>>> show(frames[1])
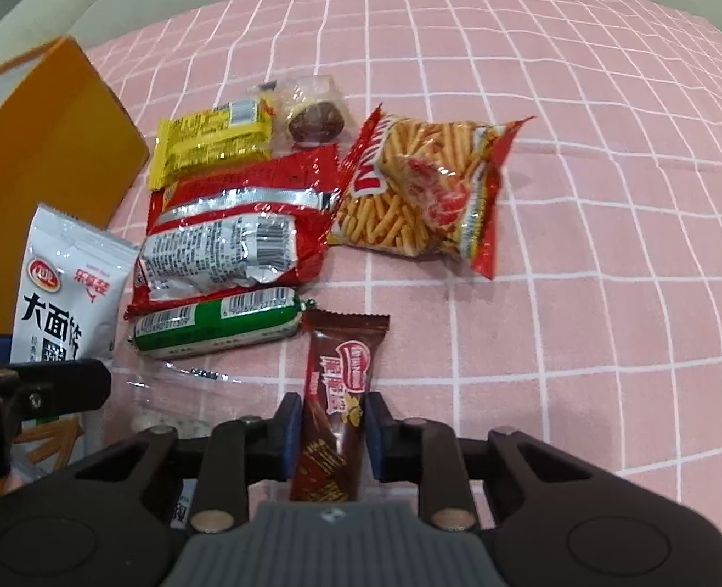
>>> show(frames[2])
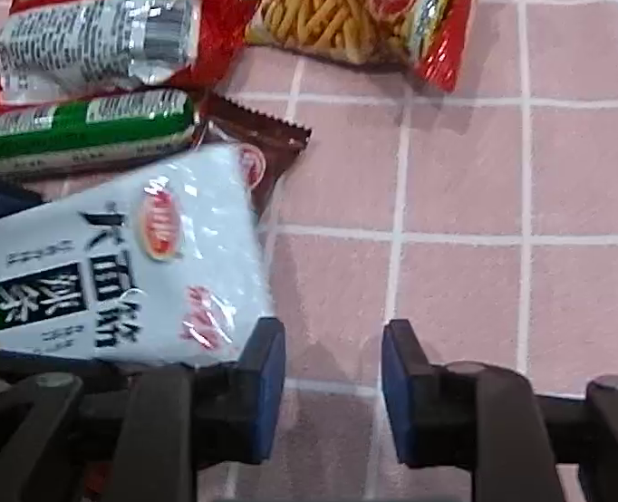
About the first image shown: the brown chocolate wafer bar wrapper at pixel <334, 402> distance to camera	13.0 centimeters
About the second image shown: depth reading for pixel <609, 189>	18.9 centimeters
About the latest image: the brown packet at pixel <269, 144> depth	20.3 centimeters
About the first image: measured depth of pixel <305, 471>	12.5 centimeters
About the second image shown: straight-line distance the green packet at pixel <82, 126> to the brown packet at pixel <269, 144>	6.1 centimeters
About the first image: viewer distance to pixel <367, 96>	24.6 centimeters
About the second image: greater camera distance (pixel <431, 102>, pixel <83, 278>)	Pixel <431, 102>
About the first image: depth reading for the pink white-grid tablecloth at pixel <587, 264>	18.0 centimeters
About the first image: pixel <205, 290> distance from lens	18.9 centimeters
